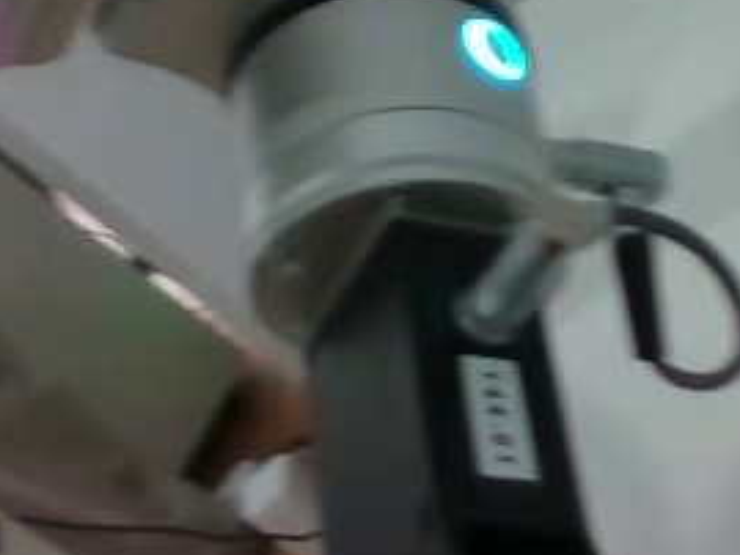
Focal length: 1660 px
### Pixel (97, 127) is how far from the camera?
roughly 0.825 m

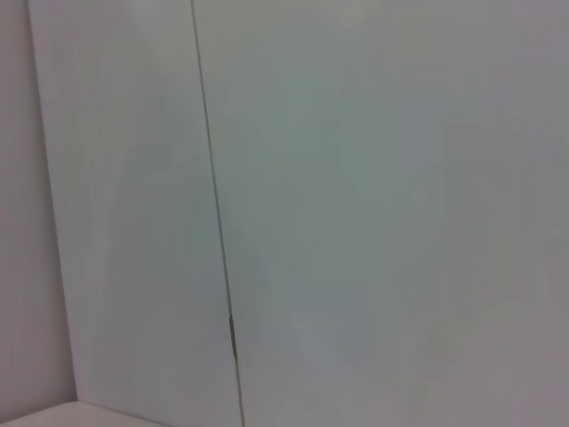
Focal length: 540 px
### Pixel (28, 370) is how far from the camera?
roughly 0.820 m

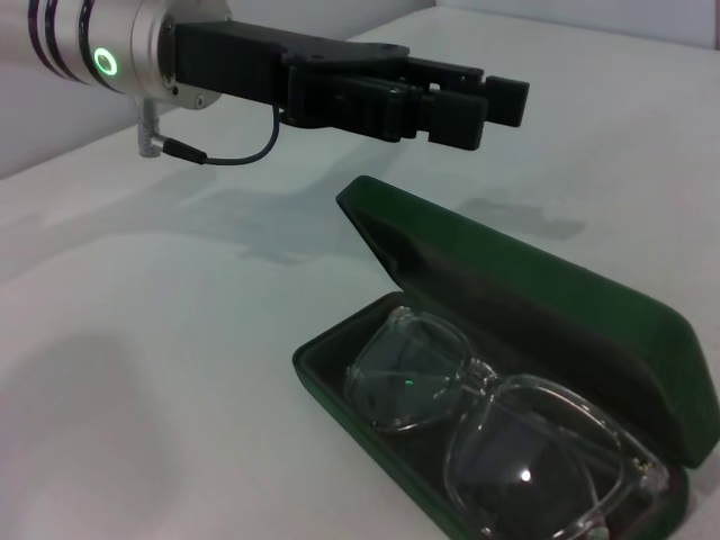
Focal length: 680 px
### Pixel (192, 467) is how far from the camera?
roughly 0.294 m

